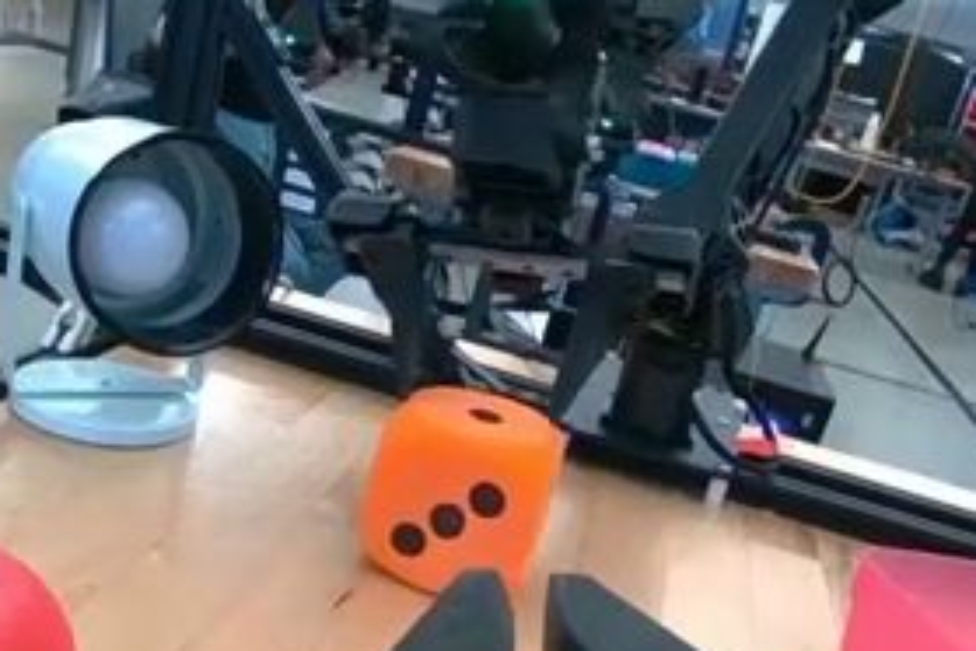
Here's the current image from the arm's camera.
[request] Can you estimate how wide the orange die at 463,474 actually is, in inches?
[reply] Roughly 3.2 inches
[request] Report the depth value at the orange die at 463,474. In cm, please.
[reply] Roughly 51.6 centimeters
